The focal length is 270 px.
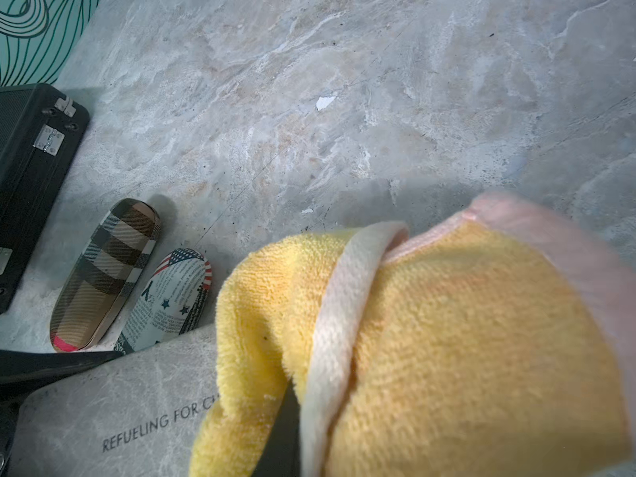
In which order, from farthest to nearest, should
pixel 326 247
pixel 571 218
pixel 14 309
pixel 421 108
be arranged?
pixel 14 309
pixel 421 108
pixel 571 218
pixel 326 247

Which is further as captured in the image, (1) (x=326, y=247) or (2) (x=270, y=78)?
(2) (x=270, y=78)

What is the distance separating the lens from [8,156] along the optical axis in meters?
0.350

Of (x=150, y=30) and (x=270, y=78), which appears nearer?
(x=270, y=78)

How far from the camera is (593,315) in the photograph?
0.221 feet

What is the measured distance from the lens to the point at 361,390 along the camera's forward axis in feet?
0.230

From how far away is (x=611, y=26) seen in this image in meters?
0.216

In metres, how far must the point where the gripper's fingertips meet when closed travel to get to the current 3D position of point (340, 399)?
0.028

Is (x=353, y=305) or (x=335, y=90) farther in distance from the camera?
(x=335, y=90)

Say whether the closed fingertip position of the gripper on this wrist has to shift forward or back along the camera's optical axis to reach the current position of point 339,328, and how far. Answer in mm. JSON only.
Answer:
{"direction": "back", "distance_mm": 19}

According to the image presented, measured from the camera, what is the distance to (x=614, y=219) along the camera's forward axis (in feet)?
0.592

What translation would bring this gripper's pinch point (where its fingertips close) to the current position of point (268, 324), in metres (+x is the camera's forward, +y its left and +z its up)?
(0.006, 0.024, 0.020)

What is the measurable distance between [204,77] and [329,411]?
41.8cm

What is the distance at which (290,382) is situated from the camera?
3.34 inches

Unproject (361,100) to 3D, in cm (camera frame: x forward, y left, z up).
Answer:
(27.2, -4.5, 13.1)

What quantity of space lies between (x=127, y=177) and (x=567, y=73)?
1.593ft

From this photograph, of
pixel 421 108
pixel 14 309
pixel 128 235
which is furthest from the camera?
pixel 14 309

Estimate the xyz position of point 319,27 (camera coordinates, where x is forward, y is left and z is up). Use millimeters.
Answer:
(320, -3, 237)

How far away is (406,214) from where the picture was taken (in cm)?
22.4

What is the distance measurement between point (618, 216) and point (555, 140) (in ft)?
0.216

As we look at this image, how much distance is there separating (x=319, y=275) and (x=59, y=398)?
0.153m

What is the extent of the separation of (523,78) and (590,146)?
7.5cm

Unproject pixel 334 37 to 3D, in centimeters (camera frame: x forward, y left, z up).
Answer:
(30.7, -2.0, 21.7)

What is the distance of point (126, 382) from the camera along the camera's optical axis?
0.447ft

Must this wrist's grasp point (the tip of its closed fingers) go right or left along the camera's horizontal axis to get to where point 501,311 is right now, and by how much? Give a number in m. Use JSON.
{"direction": "right", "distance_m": 0.042}

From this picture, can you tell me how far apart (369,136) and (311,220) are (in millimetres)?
94

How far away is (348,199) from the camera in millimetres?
246
